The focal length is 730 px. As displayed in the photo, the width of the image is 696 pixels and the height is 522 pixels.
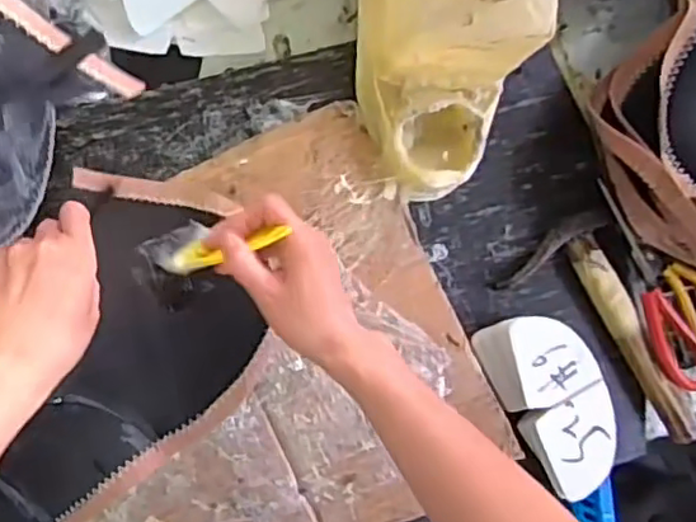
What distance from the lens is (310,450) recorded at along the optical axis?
563 millimetres

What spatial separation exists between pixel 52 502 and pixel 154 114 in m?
0.309

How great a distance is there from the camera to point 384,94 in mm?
580

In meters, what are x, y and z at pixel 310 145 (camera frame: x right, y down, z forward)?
(-0.034, -0.090, 0.579)

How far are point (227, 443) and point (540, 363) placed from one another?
0.839 ft

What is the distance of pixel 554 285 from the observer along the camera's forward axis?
2.117 ft

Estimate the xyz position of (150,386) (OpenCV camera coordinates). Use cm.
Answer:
(-15.2, 9.6, 53.0)

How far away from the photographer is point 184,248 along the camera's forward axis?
53.1 centimetres

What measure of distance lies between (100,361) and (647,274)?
1.481 feet

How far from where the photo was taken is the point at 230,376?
544 mm

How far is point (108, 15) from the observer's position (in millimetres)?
551

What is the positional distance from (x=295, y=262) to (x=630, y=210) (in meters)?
0.304

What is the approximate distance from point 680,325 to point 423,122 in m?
0.278

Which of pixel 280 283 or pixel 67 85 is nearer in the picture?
pixel 67 85

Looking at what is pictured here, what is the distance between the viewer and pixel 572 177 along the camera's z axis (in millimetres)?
651

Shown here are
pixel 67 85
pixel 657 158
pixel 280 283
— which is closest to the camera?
pixel 67 85

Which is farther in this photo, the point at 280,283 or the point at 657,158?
the point at 657,158

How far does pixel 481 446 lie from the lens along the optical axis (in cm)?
46.0

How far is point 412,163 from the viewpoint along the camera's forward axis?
56.8 cm

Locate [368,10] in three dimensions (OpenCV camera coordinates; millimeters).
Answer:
(11, -196, 593)

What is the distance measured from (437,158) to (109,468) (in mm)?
343

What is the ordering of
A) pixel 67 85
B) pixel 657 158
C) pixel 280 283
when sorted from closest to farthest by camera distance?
pixel 67 85 < pixel 280 283 < pixel 657 158
